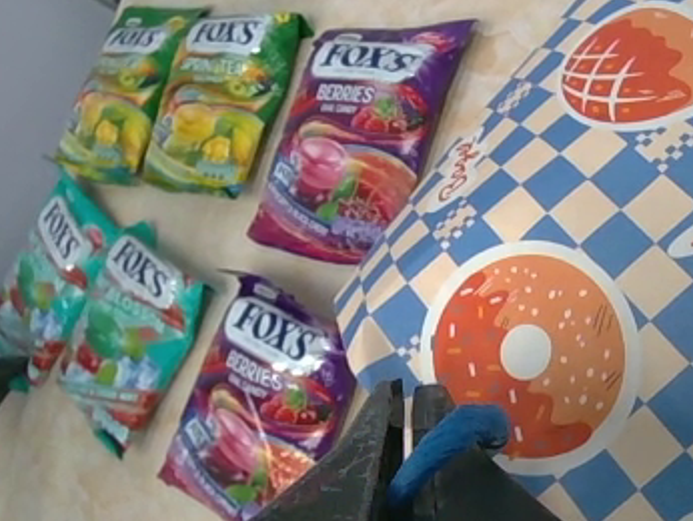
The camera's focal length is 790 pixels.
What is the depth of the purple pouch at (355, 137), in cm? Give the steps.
Actual size: about 15.4 cm
Opposite edges: (312, 257), (395, 31)
Size in pixels = sqrt((395 - 312)^2 + (257 - 31)^2) = 241 px
Depth = focal length * actual size / size in pixels = 790 * 15.4 / 241 = 50.5 cm
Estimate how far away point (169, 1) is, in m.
0.720
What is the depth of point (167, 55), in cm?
64.7
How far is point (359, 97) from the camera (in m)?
0.488
